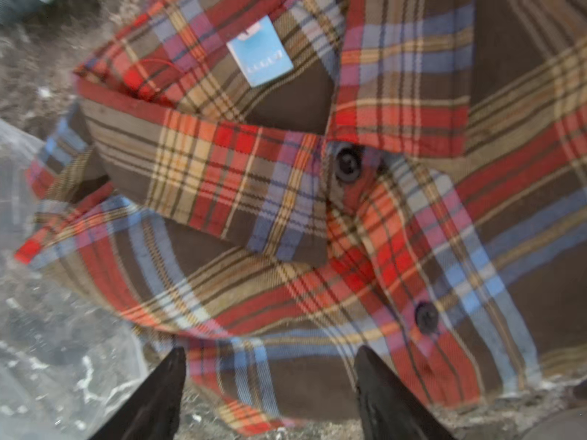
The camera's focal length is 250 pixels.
Query: does the plaid shirt near (268, 263) fall within 20 millimetres of gripper tips
(yes/no)
Result: No.
